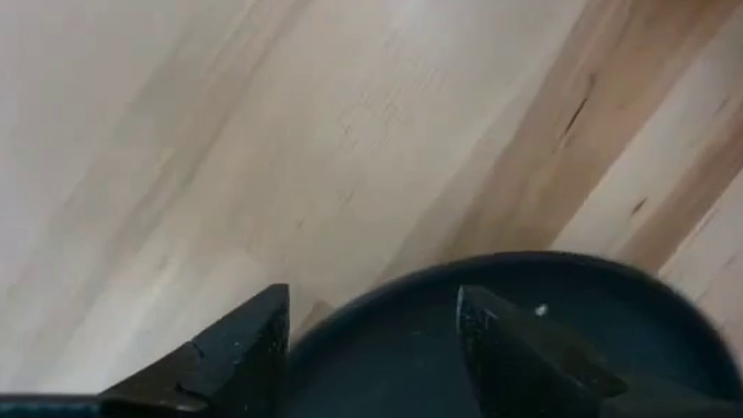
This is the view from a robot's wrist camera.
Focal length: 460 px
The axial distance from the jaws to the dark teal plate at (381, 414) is 0.8 in.
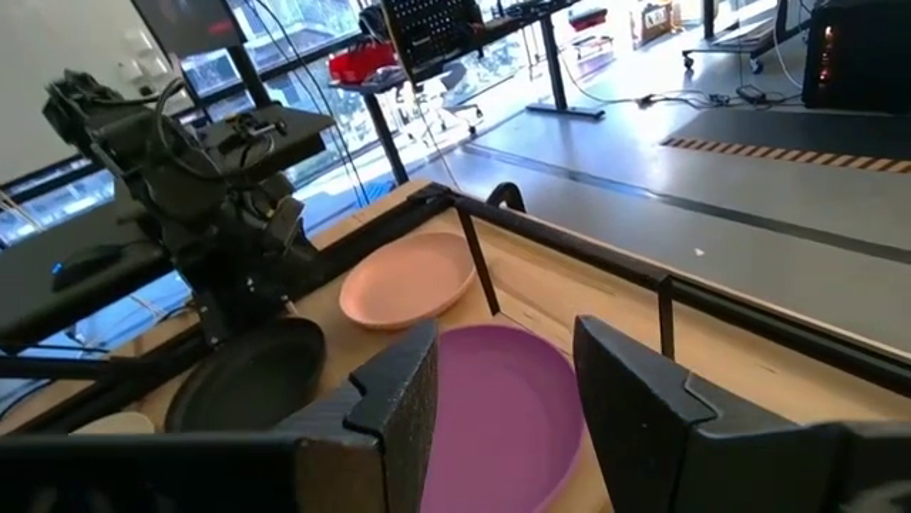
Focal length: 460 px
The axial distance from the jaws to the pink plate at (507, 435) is 7.4 in.
